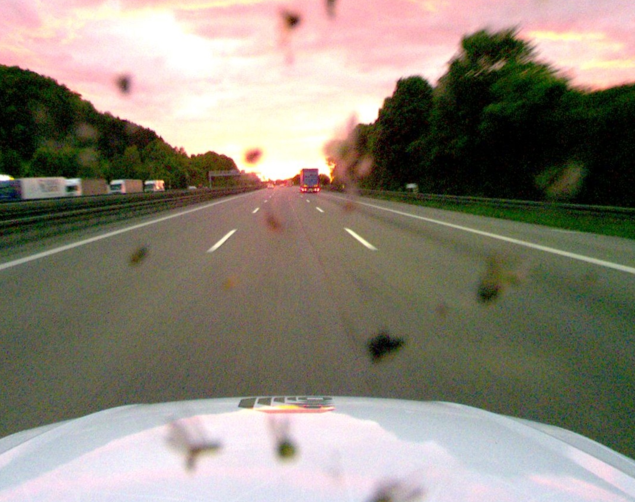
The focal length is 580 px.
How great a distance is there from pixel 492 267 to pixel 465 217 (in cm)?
1532

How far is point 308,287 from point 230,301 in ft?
4.78

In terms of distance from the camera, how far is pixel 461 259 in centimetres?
1190

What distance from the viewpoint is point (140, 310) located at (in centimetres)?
722

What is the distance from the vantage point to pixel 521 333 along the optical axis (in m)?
6.15

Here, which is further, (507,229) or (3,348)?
(507,229)

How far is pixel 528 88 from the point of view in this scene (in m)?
33.6

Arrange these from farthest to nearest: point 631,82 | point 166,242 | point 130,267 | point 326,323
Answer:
point 631,82, point 166,242, point 130,267, point 326,323

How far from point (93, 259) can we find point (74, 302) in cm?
467

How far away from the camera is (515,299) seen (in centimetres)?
791

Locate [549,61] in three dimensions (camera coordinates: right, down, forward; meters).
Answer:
(17.03, -13.89, 42.40)

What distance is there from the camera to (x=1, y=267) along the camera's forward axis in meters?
10.8

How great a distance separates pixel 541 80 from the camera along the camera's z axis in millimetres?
33859

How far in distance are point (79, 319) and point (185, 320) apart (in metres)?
1.27

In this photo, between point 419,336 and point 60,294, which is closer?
point 419,336

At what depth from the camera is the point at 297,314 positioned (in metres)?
7.05

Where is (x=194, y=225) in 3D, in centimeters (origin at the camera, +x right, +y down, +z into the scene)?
(-469, -98, 2159)

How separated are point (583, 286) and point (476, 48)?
1370 inches

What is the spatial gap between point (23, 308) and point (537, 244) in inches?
453

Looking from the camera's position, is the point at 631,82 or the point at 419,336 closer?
the point at 419,336

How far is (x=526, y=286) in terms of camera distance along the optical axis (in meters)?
8.85

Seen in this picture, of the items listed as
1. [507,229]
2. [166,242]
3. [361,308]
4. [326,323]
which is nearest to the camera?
[326,323]

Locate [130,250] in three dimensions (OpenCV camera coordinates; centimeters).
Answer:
(-448, -2, 1356)
